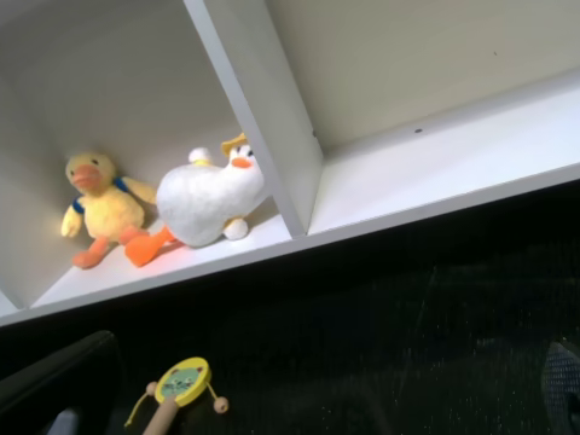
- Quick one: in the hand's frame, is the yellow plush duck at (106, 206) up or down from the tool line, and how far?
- down 12 cm
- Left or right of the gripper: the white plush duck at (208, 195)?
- left
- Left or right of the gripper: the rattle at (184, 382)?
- left
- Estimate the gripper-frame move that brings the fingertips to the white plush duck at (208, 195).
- left 9 cm, down 7 cm, forward 24 cm
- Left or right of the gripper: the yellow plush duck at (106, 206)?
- left
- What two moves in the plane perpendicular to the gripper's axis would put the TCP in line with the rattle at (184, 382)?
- left 11 cm, down 21 cm
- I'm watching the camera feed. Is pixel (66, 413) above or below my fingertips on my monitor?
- below
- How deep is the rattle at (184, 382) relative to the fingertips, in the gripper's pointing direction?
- around 16 cm
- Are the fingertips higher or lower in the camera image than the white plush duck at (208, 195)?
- lower
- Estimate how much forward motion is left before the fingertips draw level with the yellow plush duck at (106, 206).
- around 32 cm
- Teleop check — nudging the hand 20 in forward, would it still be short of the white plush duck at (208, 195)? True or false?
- false
